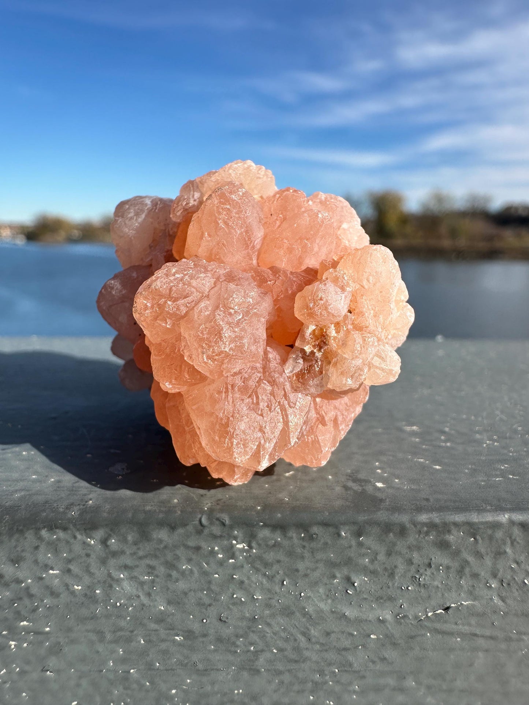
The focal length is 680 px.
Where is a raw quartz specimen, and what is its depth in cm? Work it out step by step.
Location: (252, 319)
Edge pixels: (159, 198), (340, 438)
Size in pixels = √((340 - 159)² + (438 - 198)²) = 301 px
True size ≈ 6.5 cm
Depth = focal length · true size / size in pixels = 680 · 6.5 / 301 = 14.7 cm
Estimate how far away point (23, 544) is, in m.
0.143
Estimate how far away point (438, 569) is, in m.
0.148
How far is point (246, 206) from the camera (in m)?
0.148
